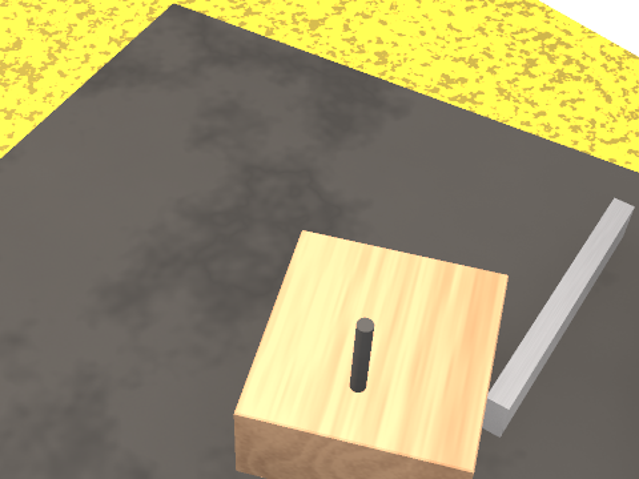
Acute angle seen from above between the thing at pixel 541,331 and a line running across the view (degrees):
57
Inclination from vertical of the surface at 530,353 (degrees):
90
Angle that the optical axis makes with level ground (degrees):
48
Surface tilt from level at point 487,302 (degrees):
0
